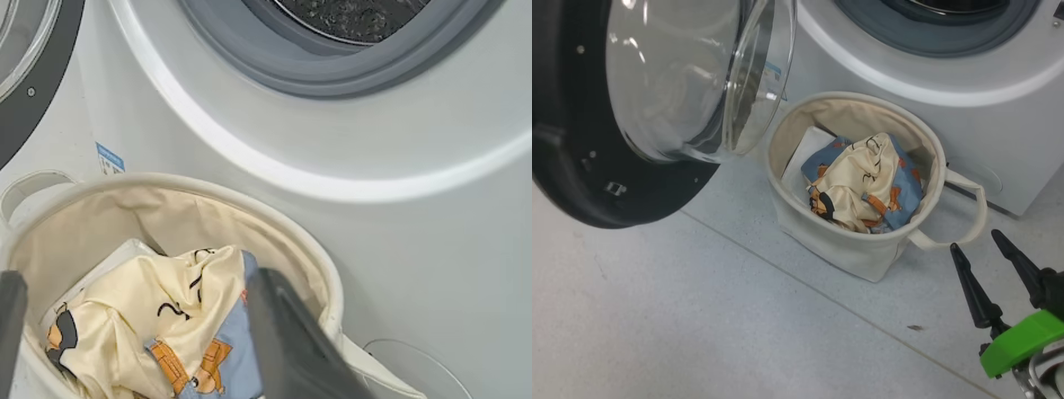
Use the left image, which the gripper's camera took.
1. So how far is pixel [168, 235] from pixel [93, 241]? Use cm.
8 centimeters.
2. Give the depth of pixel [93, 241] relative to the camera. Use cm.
57 centimeters.
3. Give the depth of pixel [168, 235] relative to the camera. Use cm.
59 centimeters.
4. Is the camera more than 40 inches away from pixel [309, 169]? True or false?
False.
